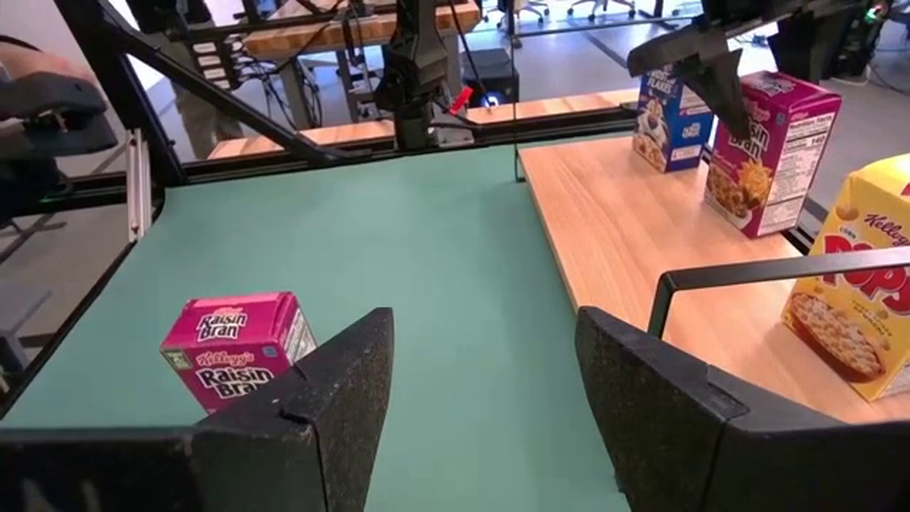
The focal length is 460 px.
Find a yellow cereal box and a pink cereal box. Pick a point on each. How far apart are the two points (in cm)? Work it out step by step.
Yellow cereal box: at (848, 307), depth ≈ 27.1 cm
Pink cereal box: at (238, 339), depth ≈ 27.1 cm
Offset across the image ≈ 36.2 cm
Depth offset = 27.1 - 27.1 = 0.0 cm
Straight-line distance = √(offset across the image² + depth offset²) = √(36.2² + 0.0²) = 36.2 cm
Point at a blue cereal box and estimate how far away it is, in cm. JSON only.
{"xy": [674, 123], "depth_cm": 46.4}
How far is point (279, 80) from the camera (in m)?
1.72
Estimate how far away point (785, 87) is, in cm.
34.5
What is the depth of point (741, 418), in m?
0.06
